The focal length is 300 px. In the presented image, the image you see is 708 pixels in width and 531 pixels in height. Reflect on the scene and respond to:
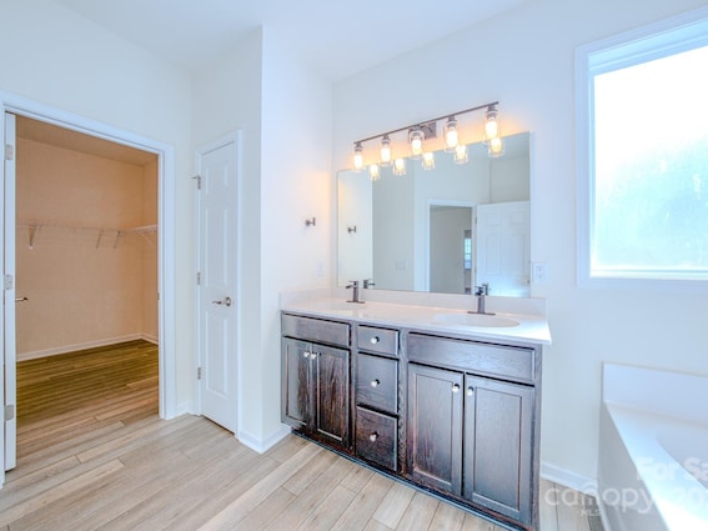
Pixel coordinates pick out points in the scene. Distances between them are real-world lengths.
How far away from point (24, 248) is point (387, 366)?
467 cm

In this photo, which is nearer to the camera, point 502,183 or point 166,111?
point 502,183

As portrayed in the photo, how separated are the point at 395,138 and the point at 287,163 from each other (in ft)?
2.70

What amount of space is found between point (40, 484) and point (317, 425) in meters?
1.52

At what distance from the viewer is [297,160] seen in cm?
228

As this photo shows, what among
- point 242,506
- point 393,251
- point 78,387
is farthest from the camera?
point 78,387

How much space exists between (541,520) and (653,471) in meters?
0.67

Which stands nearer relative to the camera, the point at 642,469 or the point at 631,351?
the point at 642,469

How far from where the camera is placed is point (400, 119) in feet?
7.27

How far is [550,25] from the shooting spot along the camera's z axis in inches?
64.7

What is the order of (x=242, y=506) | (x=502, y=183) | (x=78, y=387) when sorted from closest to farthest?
(x=242, y=506) < (x=502, y=183) < (x=78, y=387)

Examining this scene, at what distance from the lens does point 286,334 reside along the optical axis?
2.10 m

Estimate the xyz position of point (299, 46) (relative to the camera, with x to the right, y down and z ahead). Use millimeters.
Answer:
(-386, -1568, 2161)

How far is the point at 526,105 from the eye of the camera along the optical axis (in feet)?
5.65

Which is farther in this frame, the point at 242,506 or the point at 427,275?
the point at 427,275

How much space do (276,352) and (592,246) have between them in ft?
6.73

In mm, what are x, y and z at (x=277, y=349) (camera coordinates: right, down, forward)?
(-530, 590, 2134)

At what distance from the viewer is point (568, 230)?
1.61m

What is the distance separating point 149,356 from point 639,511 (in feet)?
15.1

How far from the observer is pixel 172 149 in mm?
2453

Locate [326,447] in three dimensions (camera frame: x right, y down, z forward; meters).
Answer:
(-0.18, 1.21, 2.00)

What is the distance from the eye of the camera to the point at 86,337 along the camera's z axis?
418 cm

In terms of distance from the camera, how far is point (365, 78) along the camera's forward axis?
239cm
